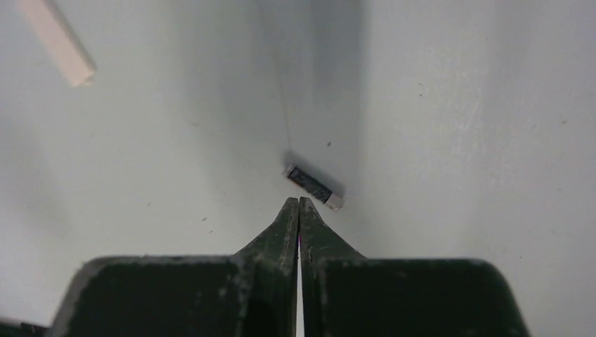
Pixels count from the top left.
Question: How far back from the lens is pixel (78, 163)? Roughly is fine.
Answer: 245 mm.

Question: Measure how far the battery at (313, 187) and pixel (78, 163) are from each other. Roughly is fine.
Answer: 198 mm or so.

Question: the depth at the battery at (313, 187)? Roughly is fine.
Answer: It's 192 mm away.

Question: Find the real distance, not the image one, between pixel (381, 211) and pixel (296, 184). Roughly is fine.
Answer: Best guess: 57 mm.

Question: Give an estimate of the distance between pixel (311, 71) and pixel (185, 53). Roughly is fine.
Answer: It's about 81 mm.

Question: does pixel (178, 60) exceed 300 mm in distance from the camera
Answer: no

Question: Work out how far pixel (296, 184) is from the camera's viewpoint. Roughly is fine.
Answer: Roughly 195 mm.

